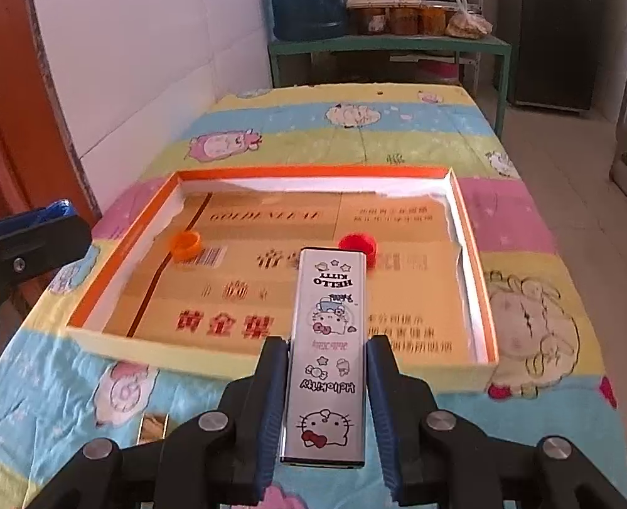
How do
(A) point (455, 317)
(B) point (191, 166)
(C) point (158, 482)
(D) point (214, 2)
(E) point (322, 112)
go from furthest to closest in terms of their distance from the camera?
1. (D) point (214, 2)
2. (E) point (322, 112)
3. (B) point (191, 166)
4. (A) point (455, 317)
5. (C) point (158, 482)

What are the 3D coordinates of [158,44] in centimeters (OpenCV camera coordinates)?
(-25.4, -33.6, 52.1)

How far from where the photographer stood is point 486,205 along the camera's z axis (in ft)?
1.200

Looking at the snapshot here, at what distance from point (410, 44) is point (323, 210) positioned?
3.271 ft

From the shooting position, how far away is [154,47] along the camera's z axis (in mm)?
511

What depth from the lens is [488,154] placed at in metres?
0.453

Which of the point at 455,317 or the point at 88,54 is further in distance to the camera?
the point at 88,54

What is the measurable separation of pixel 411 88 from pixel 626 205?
1.192 m

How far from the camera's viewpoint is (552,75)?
176.7 cm

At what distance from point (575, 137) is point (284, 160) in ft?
6.263

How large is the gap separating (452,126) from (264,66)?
793mm

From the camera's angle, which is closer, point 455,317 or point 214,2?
point 455,317

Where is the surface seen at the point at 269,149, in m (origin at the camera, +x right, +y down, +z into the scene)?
(-0.060, -0.141, 0.504)

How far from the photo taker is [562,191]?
4.203ft

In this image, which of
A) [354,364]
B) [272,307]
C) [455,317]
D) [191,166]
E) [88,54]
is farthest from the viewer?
[191,166]

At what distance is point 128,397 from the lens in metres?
0.235

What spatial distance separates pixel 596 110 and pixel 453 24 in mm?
1572

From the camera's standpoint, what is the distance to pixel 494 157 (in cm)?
44.2

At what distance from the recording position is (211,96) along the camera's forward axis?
0.743 m

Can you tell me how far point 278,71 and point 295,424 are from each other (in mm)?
1288

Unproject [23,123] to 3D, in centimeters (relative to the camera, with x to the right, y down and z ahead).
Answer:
(-29.7, -13.1, 29.3)

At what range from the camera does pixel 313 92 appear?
692 millimetres

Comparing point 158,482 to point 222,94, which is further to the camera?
point 222,94
